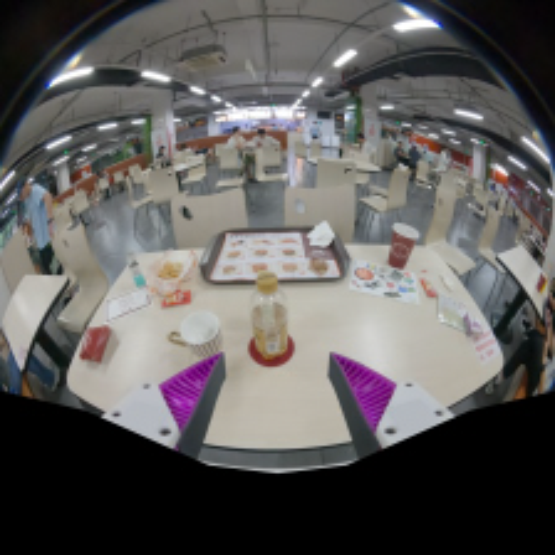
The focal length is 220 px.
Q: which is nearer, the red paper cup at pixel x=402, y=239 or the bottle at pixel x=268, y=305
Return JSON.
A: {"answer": "bottle"}
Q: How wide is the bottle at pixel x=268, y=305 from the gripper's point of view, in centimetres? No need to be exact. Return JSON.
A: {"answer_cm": 5}
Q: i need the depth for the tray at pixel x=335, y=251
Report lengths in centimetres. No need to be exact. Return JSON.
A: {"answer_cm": 65}
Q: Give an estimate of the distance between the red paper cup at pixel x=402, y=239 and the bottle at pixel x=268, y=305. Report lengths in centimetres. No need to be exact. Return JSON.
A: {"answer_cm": 46}
